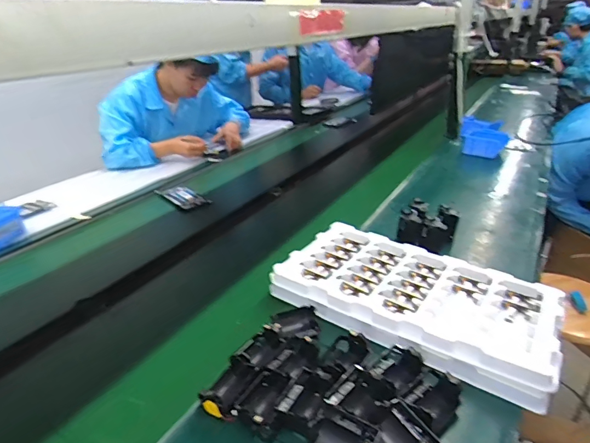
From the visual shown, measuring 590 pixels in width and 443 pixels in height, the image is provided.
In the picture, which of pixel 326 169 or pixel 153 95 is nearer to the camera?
pixel 153 95

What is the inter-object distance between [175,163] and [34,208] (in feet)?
1.596

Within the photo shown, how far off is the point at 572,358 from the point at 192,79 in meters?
1.643

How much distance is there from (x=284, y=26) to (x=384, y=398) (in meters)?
0.491

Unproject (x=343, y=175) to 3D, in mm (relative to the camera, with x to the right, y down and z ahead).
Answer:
(246, -231, 2063)

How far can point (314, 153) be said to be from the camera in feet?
6.820

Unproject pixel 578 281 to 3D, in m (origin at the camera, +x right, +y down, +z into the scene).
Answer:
(0.803, 0.170, 1.154)

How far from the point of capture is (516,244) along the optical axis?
0.851m

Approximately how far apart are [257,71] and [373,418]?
214.1cm

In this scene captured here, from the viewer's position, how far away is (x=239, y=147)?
154.7cm

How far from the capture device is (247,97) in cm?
226.6

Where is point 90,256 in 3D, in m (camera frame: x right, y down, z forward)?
(-0.498, 0.084, 1.002)

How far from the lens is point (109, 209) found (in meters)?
1.099

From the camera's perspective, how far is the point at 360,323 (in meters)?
0.628

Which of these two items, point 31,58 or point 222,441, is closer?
point 31,58

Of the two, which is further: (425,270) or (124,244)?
(124,244)

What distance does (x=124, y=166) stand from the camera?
56.62 inches

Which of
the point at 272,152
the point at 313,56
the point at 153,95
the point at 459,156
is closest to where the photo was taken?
the point at 459,156

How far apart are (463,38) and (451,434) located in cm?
137.4

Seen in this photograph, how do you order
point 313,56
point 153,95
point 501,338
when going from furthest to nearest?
point 313,56
point 153,95
point 501,338

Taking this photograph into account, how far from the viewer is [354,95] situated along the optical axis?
256.4cm

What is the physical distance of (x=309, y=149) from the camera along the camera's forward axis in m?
2.073

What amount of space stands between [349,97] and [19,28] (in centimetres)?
241.1
